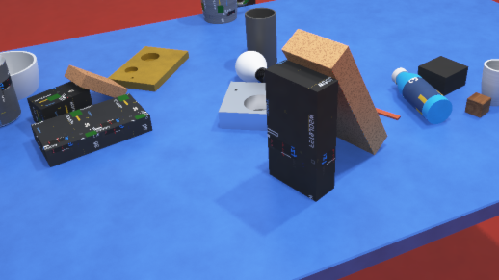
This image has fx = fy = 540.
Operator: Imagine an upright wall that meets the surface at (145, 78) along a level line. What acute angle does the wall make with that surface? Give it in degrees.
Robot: 89
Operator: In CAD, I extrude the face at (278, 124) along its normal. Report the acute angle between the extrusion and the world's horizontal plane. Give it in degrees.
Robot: 0
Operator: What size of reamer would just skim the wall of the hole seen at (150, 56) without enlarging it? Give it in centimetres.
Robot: 3.8
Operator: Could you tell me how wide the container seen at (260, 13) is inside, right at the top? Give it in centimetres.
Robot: 5.5
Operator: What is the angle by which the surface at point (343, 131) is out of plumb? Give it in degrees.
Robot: 30
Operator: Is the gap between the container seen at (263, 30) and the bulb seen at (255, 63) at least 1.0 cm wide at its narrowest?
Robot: yep
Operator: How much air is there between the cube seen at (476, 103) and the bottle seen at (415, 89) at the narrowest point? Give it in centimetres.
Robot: 3.8
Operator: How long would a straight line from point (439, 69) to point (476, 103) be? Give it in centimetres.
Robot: 10.3
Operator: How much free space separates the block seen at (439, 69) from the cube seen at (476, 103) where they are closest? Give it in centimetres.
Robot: 5.2
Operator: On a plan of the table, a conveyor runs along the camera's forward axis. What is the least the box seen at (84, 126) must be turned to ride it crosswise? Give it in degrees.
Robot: 33
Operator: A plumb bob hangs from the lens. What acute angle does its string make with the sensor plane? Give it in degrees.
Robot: 35
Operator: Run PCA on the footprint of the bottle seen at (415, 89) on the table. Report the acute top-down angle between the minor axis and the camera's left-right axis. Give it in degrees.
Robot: 13
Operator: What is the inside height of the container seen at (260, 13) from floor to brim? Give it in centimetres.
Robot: 9.6
